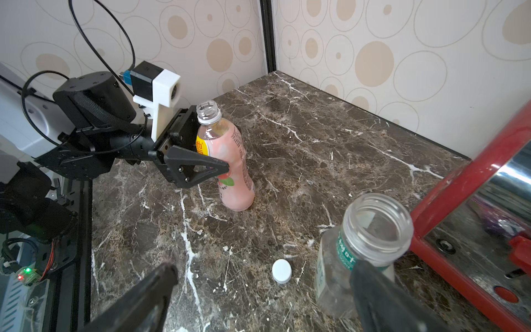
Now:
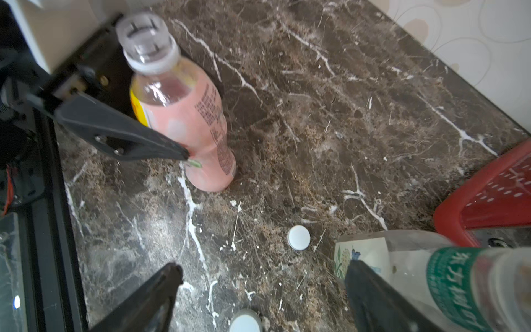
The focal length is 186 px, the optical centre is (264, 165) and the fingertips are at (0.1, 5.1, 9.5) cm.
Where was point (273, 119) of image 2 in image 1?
[257, 178]
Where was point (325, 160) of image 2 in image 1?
[300, 203]
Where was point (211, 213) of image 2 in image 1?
[207, 259]
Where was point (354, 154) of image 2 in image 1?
[324, 195]
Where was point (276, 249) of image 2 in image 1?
[263, 285]
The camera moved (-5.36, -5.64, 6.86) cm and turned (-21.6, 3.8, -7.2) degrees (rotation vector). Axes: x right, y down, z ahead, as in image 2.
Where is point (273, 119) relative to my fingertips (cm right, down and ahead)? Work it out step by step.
In image 1: (257, 178)
Lens distortion: small
Corrected for the turn = (257, 178) rotated by (21.6, -3.8, 7.2) degrees = (247, 104)
Disparity in x = 247 - 273 = -26 px
Pixels from centre = 247 - 264 = -17 px
Depth = (focal length * move right - pixels from centre * move ahead) / disparity = (186 * (-5.36) - (-17) * 6.86) / (-26) = (-996.96 - (-116.62)) / (-26) = -880.34 / (-26) = 33.9 cm
Right of the camera ≈ 1.5 cm
Down from the camera ≈ -7.8 cm
From the fingertips = (right, down, depth) - fingertips = (1.5, -7.8, 33.9) - (0.1, 5.1, 9.5) = (1.4, -12.9, 24.4) cm
Between the fingers? no
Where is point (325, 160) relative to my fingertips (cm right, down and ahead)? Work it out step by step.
In image 1: (300, 203)
Lens distortion: small
Corrected for the turn = (300, 203) rotated by (21.6, -3.8, 7.2) degrees = (286, 136)
Disparity in x = 286 - 325 = -39 px
Pixels from centre = 286 - 264 = 22 px
Depth = (focal length * move right - pixels from centre * move ahead) / disparity = (186 * (-5.36) - 22 * 6.86) / (-39) = (-996.96 - 150.92) / (-39) = -1147.88 / (-39) = 29.4 cm
Right of the camera = (x - centre x) * depth / focal length = (325 - 264) * 29.4 / 186 = 9.6 cm
Down from the camera = (y - centre y) * depth / focal length = (160 - 165) * 29.4 / 186 = -0.8 cm
From the fingertips = (right, down, depth) - fingertips = (9.6, -0.8, 29.4) - (0.1, 5.1, 9.5) = (9.5, -5.9, 19.9) cm
Between the fingers? no
